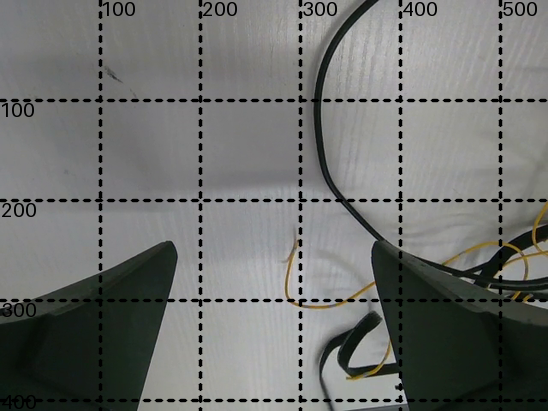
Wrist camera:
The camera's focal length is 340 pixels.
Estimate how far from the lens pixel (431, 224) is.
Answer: approx. 19.0 cm
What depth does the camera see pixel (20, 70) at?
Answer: approx. 13.4 cm
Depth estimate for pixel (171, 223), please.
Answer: approx. 17.6 cm
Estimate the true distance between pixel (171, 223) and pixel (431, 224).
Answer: approx. 14.5 cm
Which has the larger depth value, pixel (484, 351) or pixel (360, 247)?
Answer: pixel (360, 247)
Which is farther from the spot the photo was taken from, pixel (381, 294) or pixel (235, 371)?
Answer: pixel (235, 371)
